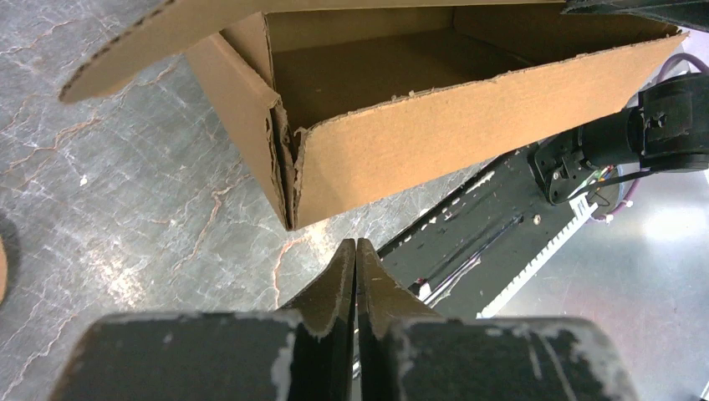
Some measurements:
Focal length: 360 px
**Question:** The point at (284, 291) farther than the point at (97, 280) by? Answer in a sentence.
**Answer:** The point at (284, 291) is more remote from the camera than the point at (97, 280) by 5.2 cm.

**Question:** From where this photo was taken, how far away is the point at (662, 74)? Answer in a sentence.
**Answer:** The point at (662, 74) lies at roughly 53.4 cm from the camera.

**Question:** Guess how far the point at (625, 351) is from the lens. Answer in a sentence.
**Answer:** The depth of the point at (625, 351) is 47.7 cm.

